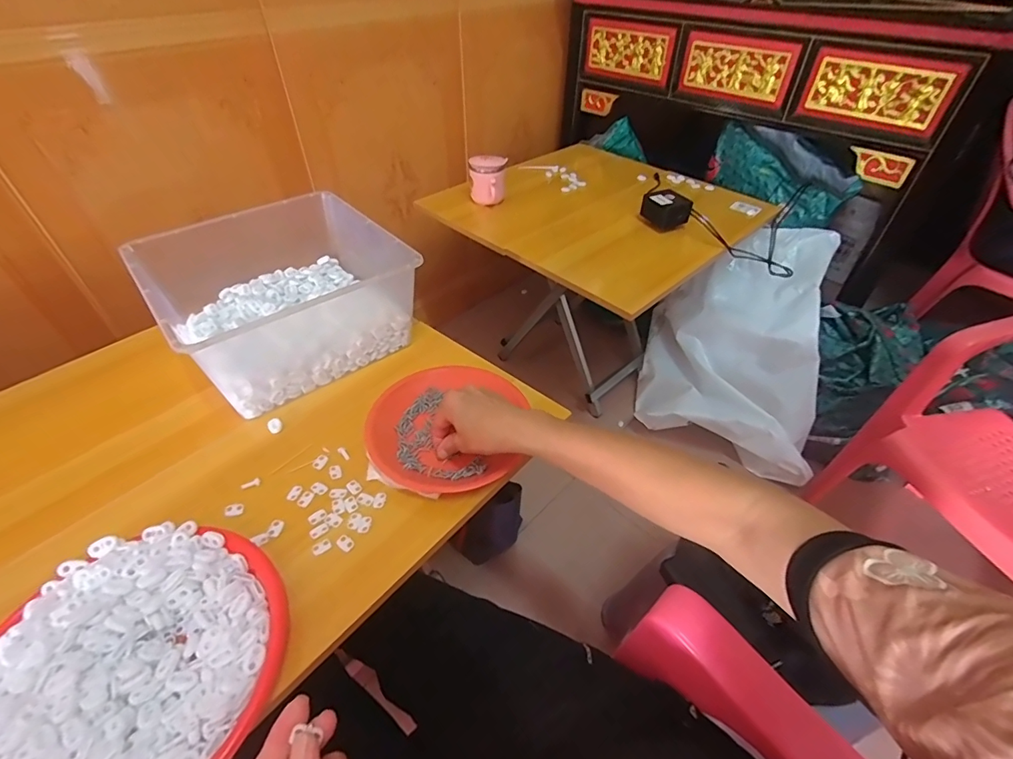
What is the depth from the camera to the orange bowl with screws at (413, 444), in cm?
56.5
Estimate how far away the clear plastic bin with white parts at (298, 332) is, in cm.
65.8
